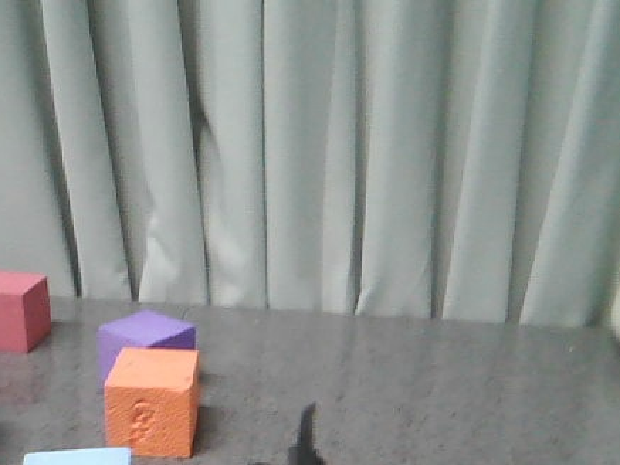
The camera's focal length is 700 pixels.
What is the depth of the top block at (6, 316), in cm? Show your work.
Physical size ~ 7.9 cm
Endpoints: (6, 271), (6, 350)
Size in pixels = 350 - 271 = 79 px
Distance = focal length * physical size / size in pixels = 700 * 7.9 / 79 = 70.0 cm
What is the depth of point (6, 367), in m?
0.636
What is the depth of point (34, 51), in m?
0.732
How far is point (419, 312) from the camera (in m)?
0.818
